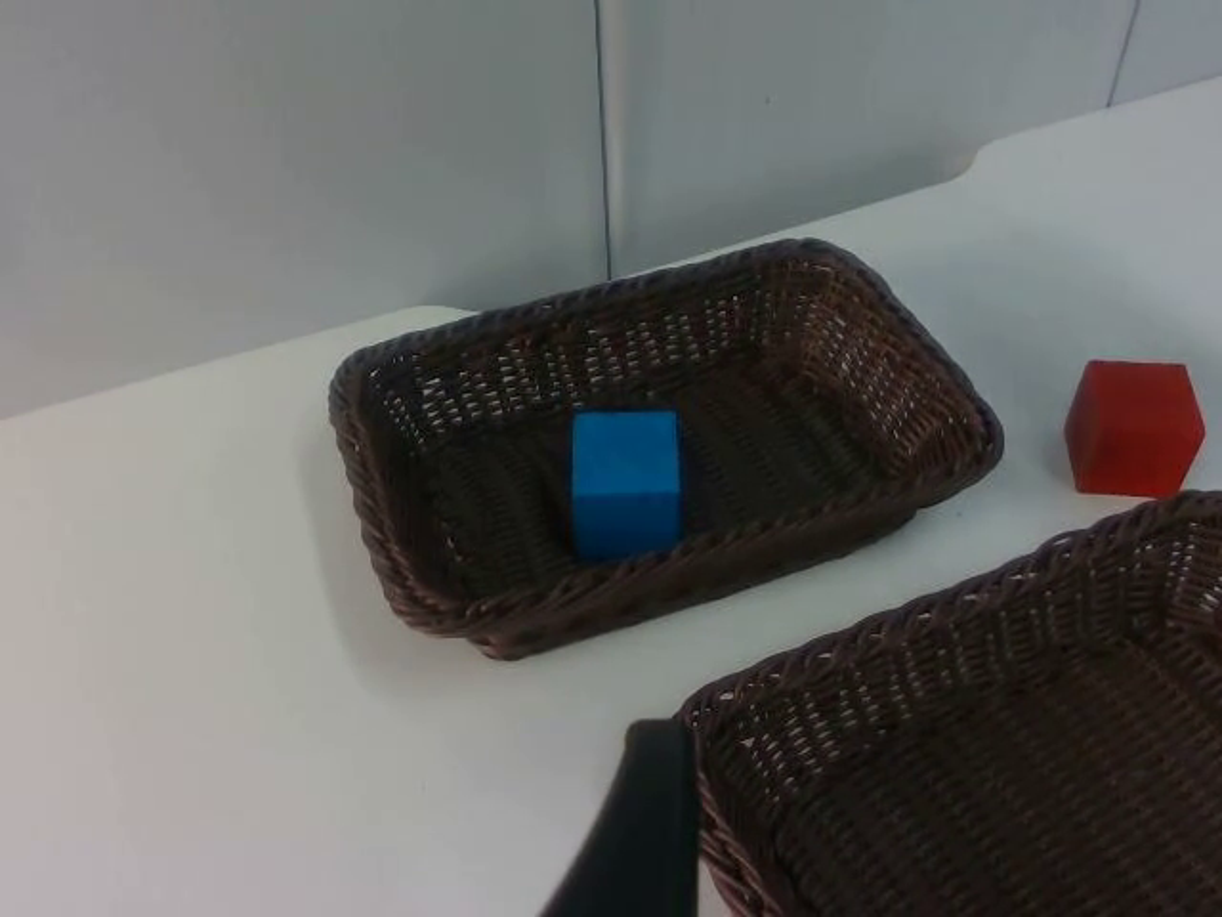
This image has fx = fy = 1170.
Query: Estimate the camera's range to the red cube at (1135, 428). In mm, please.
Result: 573 millimetres from the camera.
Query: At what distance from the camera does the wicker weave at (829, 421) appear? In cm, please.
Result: The depth is 62.6 centimetres.
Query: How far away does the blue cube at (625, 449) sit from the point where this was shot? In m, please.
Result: Roughly 0.541 metres from the viewpoint.
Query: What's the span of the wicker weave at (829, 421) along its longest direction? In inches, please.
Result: Probably 11.6 inches.
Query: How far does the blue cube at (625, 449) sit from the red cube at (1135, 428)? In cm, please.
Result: 25.0 centimetres or so.
